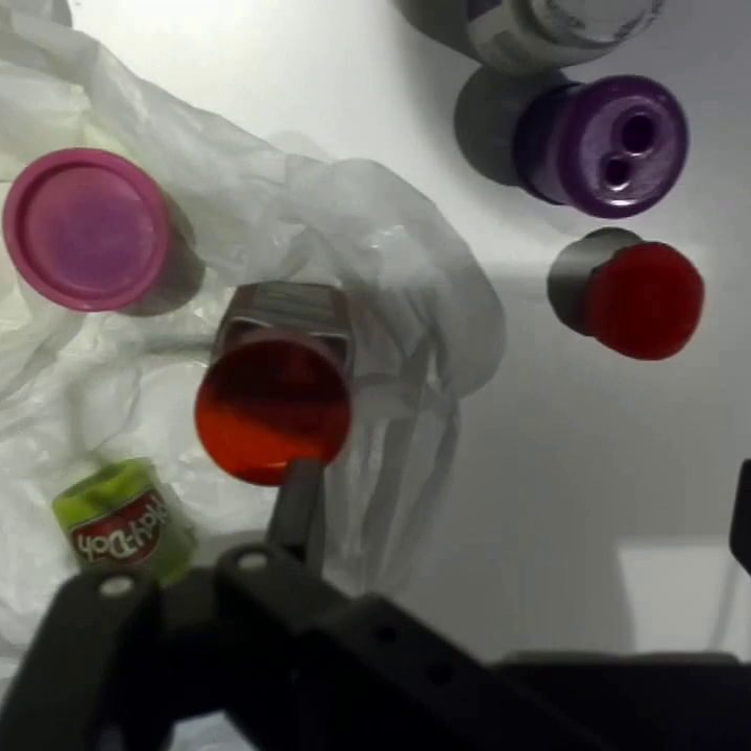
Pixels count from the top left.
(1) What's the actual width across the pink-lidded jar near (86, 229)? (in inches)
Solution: 2.0 inches
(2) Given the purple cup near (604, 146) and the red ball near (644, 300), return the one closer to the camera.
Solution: the purple cup
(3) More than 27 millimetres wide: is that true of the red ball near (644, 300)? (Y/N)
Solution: Y
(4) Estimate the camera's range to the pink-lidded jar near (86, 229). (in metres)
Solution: 0.245 metres
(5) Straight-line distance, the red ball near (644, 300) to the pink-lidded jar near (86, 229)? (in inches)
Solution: 7.8 inches
